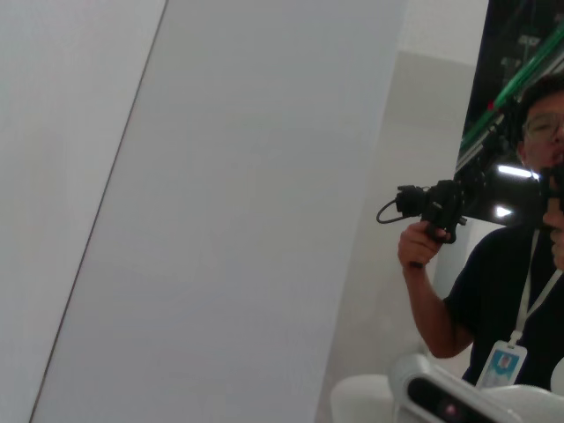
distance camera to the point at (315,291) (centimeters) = 77.7
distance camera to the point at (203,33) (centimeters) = 84.6
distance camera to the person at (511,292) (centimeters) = 105.4
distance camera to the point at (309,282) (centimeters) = 77.9
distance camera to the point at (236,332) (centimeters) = 76.5
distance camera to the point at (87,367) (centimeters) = 75.6
